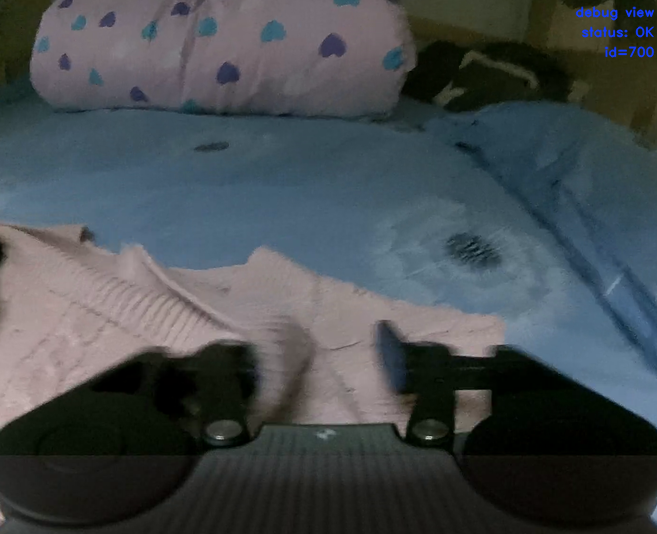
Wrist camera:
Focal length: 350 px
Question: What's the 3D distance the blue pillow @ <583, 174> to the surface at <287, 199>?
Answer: Approximately 13.8 inches.

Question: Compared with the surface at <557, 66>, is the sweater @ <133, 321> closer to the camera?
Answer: yes

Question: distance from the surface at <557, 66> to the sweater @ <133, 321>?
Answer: They're about 44.9 inches apart.

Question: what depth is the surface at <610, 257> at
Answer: Its depth is about 9.7 inches.

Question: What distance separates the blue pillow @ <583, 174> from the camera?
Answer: 13.1 inches from the camera.

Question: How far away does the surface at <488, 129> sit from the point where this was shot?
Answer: Roughly 19.7 inches from the viewpoint.

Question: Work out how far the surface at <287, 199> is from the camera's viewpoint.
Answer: Around 12.6 inches.

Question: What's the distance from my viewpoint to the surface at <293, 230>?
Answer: 11.0 inches from the camera.

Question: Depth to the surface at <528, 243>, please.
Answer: 11.6 inches or so.

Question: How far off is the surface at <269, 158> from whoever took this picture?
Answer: The depth is 16.4 inches.

